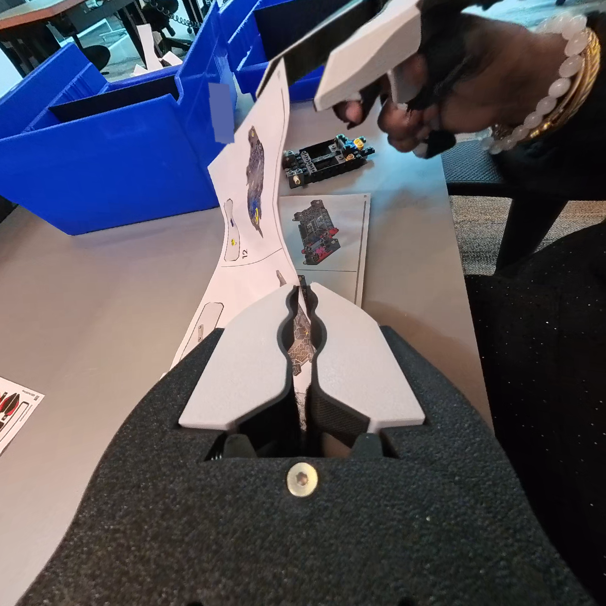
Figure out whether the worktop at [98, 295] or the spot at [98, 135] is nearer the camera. The spot at [98, 135].
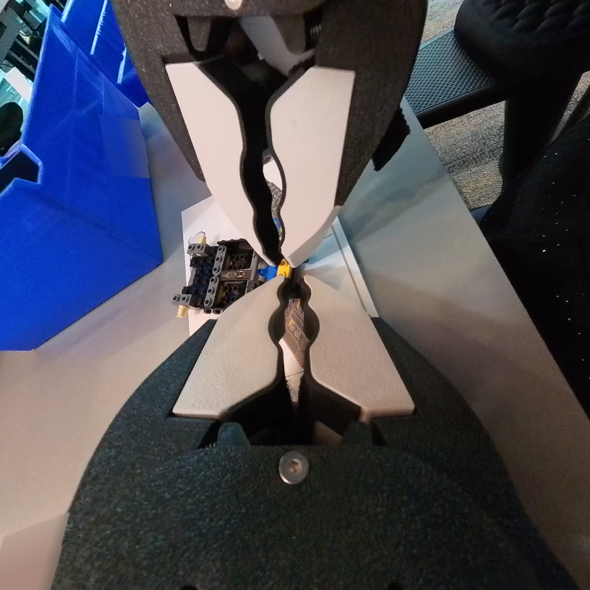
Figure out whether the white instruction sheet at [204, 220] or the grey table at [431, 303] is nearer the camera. The grey table.
